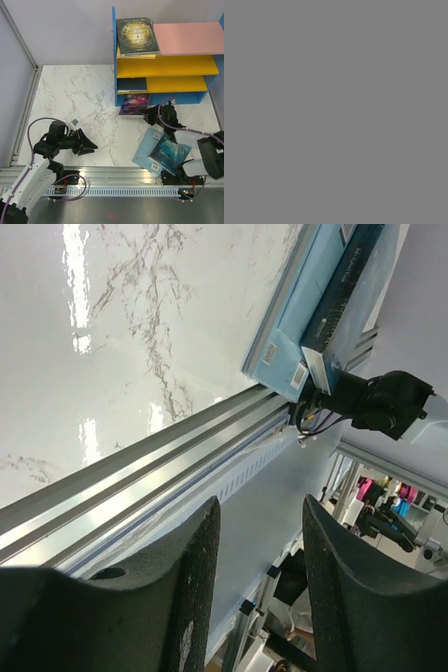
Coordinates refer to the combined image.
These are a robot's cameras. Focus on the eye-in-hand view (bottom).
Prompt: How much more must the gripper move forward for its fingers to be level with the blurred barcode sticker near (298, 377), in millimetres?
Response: about 268 millimetres

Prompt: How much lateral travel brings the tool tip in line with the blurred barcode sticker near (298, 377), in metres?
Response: right 0.045 metres

